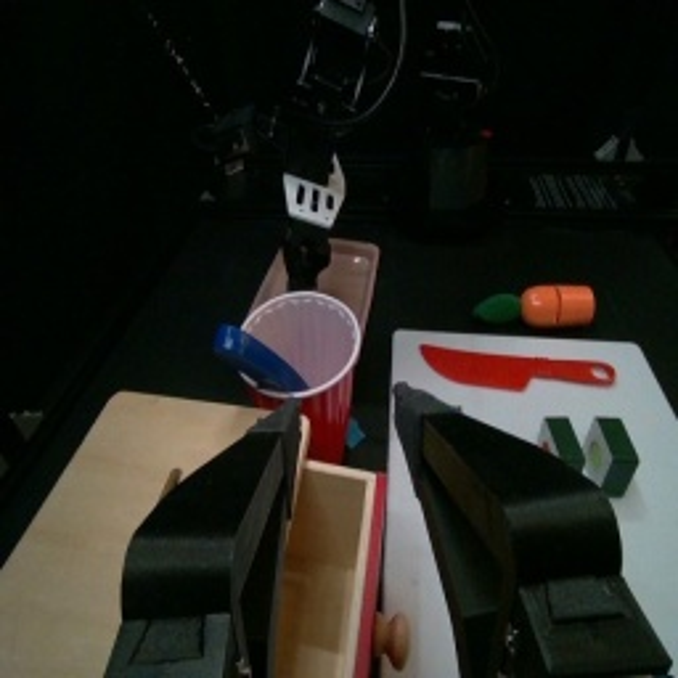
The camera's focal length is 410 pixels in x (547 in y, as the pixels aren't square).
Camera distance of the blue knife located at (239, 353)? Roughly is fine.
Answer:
0.24 metres
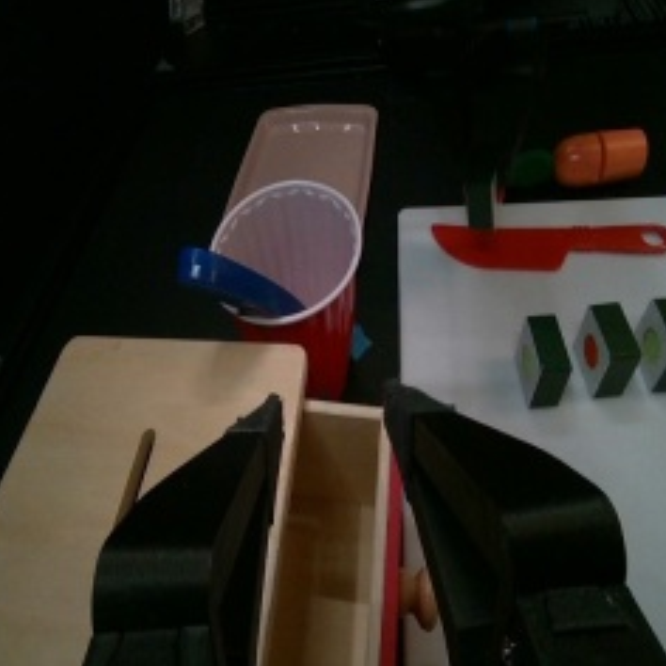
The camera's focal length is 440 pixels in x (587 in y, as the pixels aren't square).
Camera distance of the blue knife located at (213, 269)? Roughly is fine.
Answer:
0.19 metres
